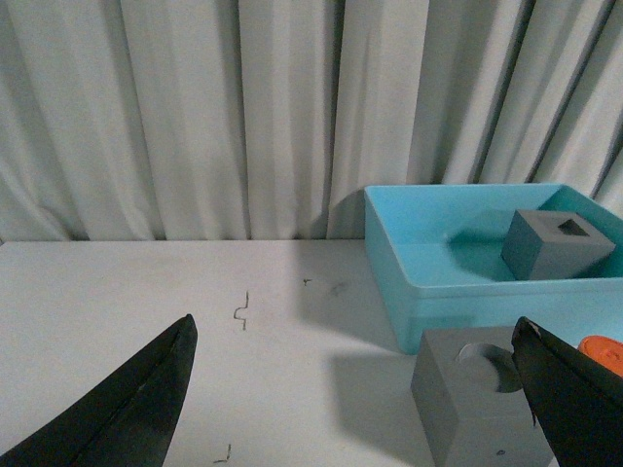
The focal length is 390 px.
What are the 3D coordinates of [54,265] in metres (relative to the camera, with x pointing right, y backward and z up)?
(-0.377, -0.567, -0.038)

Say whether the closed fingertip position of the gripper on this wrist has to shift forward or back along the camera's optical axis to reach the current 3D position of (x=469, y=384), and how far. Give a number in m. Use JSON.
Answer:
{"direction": "forward", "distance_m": 0.192}

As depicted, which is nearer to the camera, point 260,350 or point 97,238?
point 260,350

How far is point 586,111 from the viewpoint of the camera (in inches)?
20.50

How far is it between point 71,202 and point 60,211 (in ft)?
0.10

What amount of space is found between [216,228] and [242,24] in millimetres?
298

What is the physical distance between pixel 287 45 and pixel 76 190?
36.4cm

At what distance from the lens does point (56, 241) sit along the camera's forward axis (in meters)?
0.62

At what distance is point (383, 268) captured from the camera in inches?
19.14

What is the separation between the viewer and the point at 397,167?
0.56 metres

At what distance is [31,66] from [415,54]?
1.524 ft

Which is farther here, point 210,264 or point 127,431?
point 210,264

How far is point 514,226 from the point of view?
552 millimetres

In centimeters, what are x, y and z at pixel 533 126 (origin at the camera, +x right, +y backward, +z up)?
(30.8, -53.3, 15.5)

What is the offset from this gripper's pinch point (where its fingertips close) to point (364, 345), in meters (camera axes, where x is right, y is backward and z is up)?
(0.052, -0.341, -0.100)

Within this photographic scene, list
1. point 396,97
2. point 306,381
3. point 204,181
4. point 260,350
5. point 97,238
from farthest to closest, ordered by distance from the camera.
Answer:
1. point 97,238
2. point 204,181
3. point 396,97
4. point 260,350
5. point 306,381

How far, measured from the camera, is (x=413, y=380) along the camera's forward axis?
38.4 centimetres

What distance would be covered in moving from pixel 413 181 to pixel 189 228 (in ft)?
1.17

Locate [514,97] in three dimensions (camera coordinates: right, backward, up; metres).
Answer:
(0.272, -0.515, 0.189)

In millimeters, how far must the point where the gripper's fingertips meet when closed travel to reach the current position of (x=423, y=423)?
307

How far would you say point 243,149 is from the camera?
1.792 feet

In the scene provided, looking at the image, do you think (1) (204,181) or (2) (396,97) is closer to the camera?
(2) (396,97)

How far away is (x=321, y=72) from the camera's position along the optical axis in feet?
1.61

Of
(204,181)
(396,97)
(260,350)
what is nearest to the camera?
(260,350)

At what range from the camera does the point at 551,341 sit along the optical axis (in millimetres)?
87

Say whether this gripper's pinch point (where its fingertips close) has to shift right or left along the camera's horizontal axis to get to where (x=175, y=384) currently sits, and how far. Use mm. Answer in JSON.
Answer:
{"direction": "left", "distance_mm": 39}

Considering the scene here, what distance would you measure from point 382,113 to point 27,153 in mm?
493
